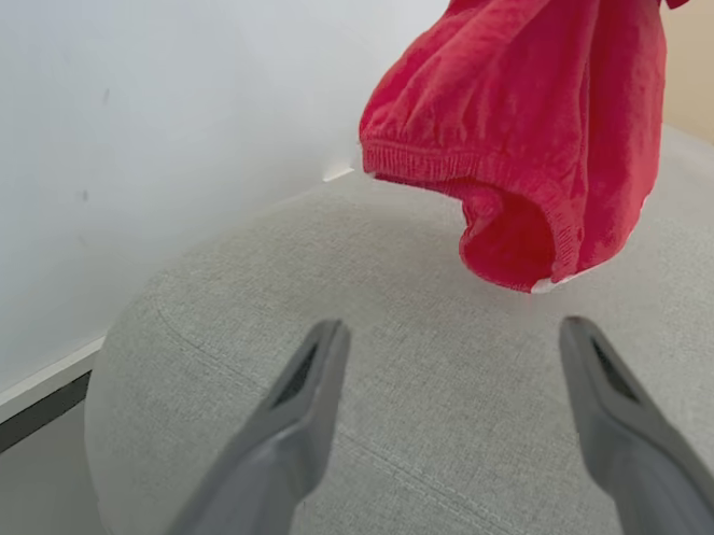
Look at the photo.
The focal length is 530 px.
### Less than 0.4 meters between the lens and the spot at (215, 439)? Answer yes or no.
yes

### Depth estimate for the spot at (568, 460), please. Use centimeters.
27.2 centimeters

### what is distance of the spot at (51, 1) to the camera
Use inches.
17.8 inches

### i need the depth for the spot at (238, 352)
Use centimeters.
32.2 centimeters

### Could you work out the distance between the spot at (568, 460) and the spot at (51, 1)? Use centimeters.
50.6 centimeters

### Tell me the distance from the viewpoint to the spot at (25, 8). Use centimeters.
44.0 centimeters

